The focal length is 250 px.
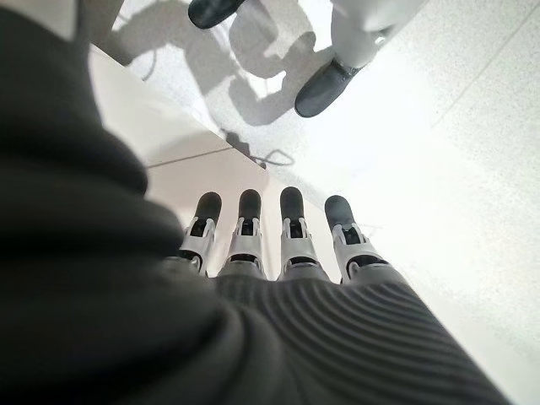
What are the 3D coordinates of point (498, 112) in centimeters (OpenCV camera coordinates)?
(42.4, -15.5, 41.7)

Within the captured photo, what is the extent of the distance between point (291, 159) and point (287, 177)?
3.7 centimetres

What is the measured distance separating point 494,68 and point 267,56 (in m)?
0.382

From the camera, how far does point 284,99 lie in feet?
1.594

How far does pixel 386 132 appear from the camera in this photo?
0.467 meters

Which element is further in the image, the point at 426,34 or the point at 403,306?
the point at 426,34

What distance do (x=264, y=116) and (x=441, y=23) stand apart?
32.9cm

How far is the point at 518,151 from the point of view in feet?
1.390

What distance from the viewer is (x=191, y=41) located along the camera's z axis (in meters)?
0.501

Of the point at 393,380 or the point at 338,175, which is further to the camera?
the point at 338,175

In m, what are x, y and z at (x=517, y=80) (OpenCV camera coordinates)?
(0.446, -0.204, 0.400)

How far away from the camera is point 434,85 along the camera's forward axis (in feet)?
1.399

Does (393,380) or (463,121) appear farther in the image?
(463,121)

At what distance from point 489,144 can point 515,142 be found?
40mm

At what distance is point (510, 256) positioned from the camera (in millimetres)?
476

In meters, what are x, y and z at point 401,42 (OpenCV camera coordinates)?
(0.263, -0.278, 0.430)

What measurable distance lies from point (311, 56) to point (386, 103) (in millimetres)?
160

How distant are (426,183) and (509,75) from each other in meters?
0.212

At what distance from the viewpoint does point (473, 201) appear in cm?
46.5

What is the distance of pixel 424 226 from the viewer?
1.631 feet

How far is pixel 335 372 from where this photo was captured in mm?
50
